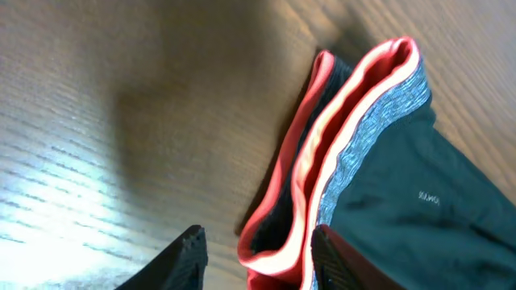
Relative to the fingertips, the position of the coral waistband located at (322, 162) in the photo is higher.
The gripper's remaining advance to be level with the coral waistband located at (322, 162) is 6 centimeters.
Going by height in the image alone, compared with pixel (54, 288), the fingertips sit higher.
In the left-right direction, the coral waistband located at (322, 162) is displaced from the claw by 4 centimeters right.
